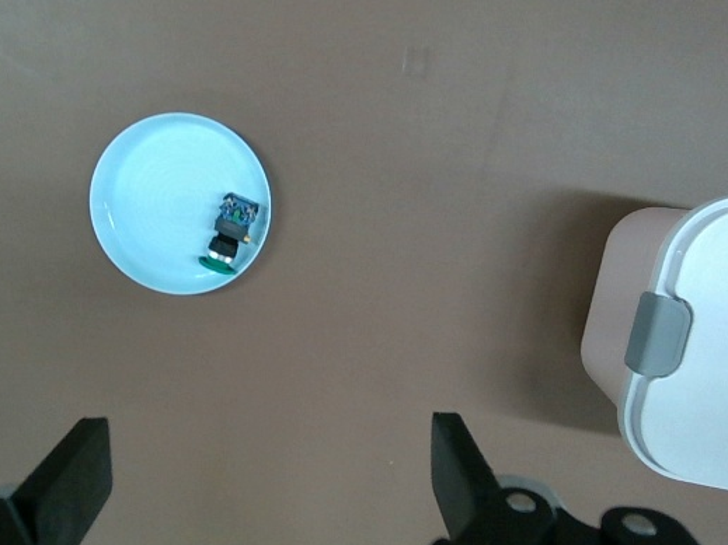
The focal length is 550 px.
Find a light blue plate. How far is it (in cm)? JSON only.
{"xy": [150, 192], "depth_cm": 55.9}
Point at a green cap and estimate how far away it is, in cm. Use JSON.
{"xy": [233, 231], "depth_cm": 53.8}
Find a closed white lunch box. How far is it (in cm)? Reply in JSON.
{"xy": [699, 355], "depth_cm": 41.9}
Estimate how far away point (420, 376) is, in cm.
58.6
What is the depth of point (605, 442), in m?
0.592
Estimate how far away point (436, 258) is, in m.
0.567
